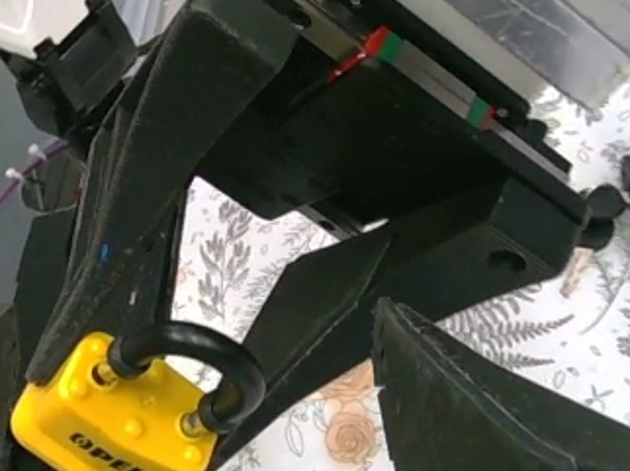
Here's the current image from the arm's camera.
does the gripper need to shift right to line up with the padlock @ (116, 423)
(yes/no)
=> No.
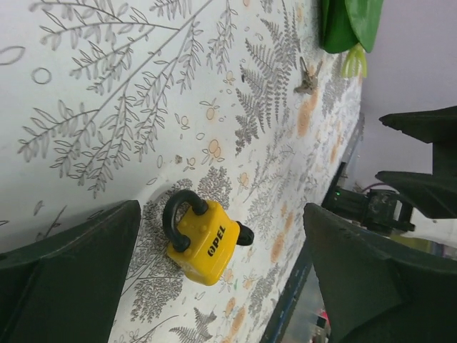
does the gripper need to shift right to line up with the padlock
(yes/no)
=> No.
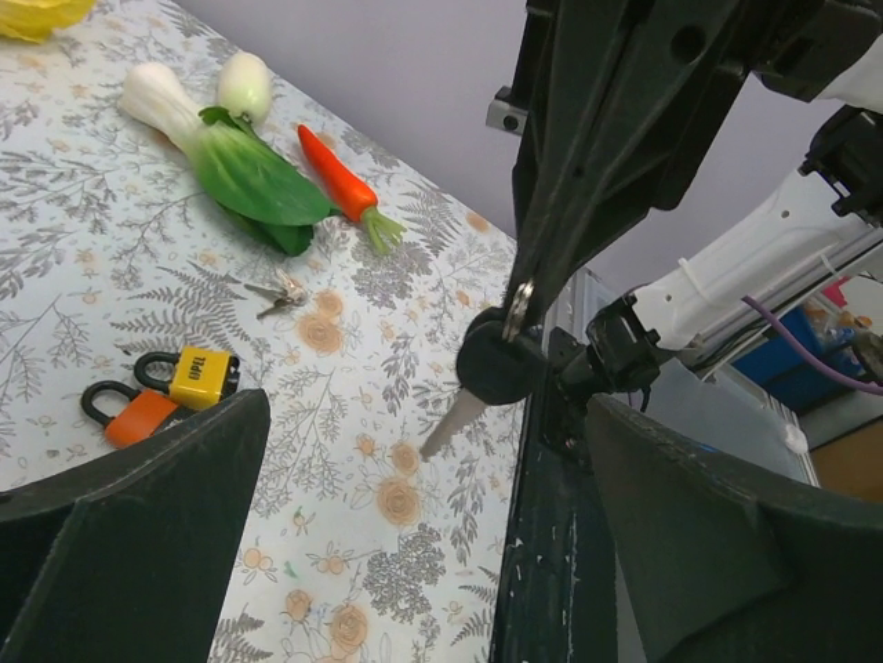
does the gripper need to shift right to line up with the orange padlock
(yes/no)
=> No.
